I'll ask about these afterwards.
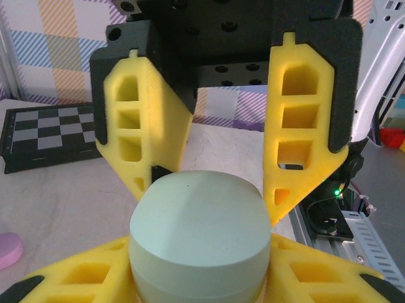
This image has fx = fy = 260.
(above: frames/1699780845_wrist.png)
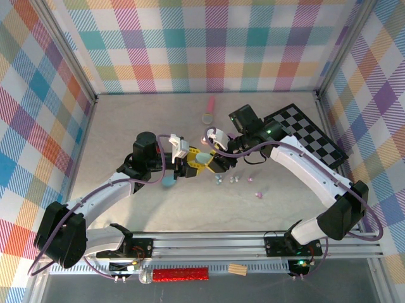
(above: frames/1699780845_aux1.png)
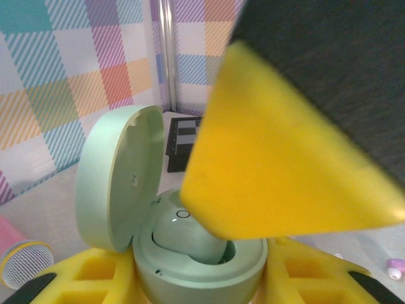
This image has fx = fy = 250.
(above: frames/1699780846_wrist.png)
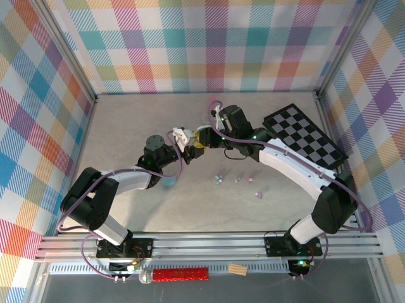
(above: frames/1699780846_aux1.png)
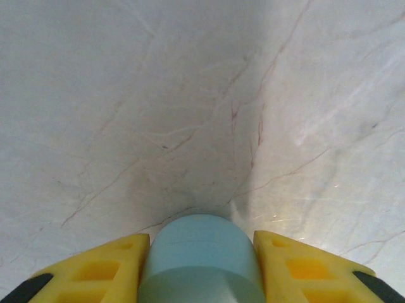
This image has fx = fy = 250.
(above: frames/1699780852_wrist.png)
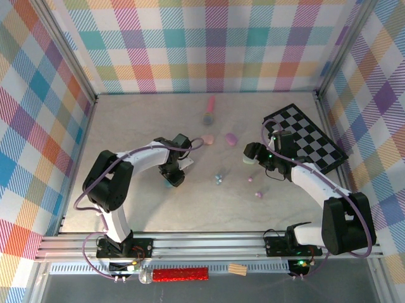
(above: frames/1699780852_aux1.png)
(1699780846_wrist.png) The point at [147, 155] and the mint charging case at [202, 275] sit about five centimetres from each other.
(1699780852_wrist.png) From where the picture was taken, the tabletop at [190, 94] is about seven centimetres away.
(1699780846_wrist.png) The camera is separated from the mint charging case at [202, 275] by six centimetres.
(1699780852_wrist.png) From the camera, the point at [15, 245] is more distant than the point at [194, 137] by three centimetres.
